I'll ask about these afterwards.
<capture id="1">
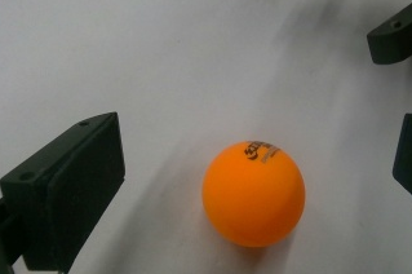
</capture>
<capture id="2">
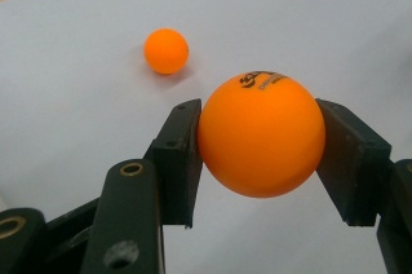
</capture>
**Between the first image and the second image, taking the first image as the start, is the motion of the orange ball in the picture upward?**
yes

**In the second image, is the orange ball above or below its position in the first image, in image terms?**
above

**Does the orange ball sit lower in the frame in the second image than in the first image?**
no

